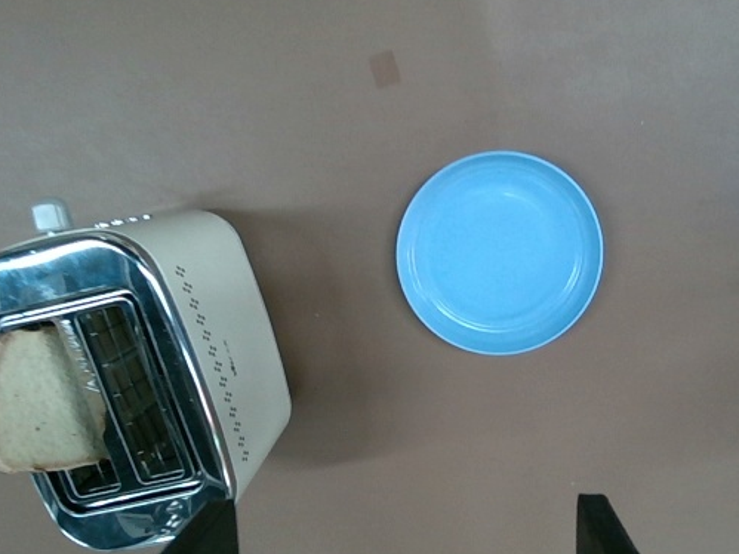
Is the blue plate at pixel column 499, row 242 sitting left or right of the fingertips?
Right
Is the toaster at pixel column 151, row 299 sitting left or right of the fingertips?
Left
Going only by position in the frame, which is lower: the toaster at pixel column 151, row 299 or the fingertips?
The fingertips
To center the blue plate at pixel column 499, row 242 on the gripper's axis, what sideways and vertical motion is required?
Right 6.1 cm; up 7.6 cm
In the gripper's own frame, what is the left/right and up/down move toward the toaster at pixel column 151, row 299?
Left 19.9 cm; up 3.6 cm
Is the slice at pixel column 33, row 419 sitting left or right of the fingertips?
Left
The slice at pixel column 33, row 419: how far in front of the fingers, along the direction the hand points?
About 22.5 cm
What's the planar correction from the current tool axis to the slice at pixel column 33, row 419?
Left 27.6 cm; down 4.6 cm
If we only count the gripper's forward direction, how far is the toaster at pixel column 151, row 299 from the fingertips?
About 24.2 cm
